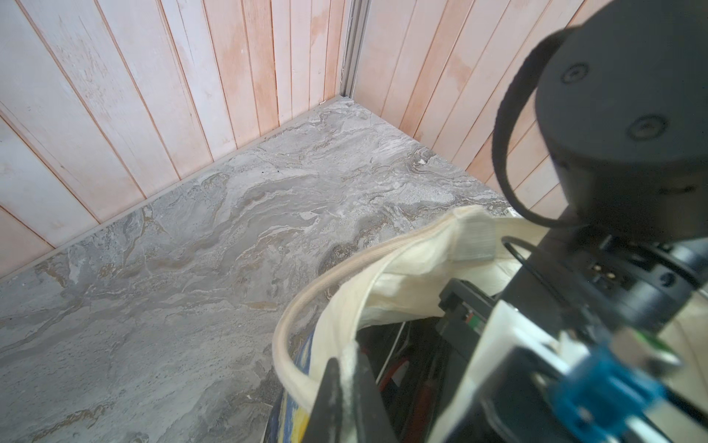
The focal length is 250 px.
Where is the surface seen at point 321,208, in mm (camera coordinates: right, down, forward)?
(-53, -33, 501)

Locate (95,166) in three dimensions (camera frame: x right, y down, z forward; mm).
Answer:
(-384, -85, 376)

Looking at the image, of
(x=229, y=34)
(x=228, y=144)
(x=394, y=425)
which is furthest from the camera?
(x=228, y=144)

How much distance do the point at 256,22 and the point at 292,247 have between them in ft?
1.287

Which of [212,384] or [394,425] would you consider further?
[212,384]

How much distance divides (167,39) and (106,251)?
314mm

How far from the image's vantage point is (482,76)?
0.578m

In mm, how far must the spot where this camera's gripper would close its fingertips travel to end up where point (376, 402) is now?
27

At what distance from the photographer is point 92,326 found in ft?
1.079

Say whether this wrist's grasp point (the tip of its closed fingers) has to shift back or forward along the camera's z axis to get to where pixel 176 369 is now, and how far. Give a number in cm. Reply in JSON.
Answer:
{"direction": "forward", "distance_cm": 22.5}

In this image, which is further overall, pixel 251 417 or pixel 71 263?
pixel 71 263

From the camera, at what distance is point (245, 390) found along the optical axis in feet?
1.053

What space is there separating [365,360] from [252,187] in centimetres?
46.9

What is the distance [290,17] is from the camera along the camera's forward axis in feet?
1.650

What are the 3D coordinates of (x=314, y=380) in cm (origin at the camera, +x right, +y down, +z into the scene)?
(-1.3, 5.8, 10.0)

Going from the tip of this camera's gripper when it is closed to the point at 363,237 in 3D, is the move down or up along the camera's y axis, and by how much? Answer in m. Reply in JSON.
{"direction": "up", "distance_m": 0.029}

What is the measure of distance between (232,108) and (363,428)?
1.886ft

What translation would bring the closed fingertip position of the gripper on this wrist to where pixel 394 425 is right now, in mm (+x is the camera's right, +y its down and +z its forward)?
(31, 75, 72)

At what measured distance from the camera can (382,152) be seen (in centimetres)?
63.5

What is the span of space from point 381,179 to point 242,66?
352 mm

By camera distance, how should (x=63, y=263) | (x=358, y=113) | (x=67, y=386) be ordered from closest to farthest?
1. (x=67, y=386)
2. (x=63, y=263)
3. (x=358, y=113)

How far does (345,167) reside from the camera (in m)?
0.579

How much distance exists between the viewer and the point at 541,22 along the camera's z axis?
1.570ft

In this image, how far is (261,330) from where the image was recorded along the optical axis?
361 mm

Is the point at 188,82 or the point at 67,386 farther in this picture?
the point at 188,82

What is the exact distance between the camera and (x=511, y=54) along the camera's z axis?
0.528m

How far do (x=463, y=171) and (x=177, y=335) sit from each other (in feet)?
2.250
